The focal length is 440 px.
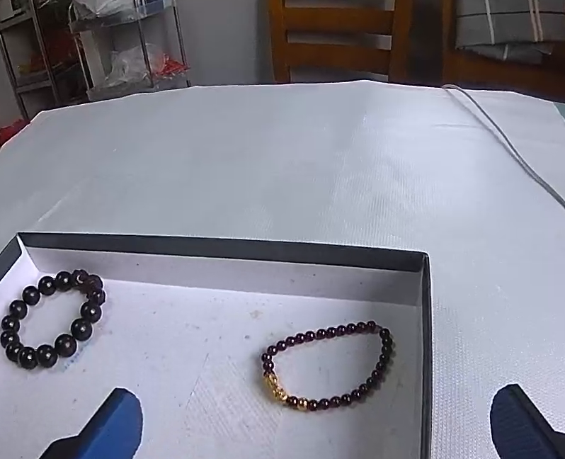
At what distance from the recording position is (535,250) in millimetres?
273

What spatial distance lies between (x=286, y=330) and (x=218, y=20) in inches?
47.61

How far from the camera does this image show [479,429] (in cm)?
18.0

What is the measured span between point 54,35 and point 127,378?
2.503m

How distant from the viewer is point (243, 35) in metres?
1.241

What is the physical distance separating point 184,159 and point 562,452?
412mm

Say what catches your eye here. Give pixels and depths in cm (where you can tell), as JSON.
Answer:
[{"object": "dark red bracelet", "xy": [328, 367]}, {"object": "black bracelet", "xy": [52, 319]}, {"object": "box", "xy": [424, 376], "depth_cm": 17.1}]

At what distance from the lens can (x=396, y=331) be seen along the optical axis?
231 mm

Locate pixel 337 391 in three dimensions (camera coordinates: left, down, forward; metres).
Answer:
(-0.027, 0.081, 0.207)

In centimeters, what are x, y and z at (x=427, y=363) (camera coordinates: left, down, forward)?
(-6.2, 5.6, 17.2)

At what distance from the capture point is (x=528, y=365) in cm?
20.2

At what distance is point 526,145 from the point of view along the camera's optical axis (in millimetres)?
387

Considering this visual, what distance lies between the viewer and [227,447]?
0.616 feet

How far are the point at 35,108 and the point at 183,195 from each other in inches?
98.93

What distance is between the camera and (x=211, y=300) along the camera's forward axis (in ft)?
0.875

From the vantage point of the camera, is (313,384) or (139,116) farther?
(139,116)

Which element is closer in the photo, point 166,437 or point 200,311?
point 166,437

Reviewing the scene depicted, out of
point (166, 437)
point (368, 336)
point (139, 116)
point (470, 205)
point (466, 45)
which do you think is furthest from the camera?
point (466, 45)
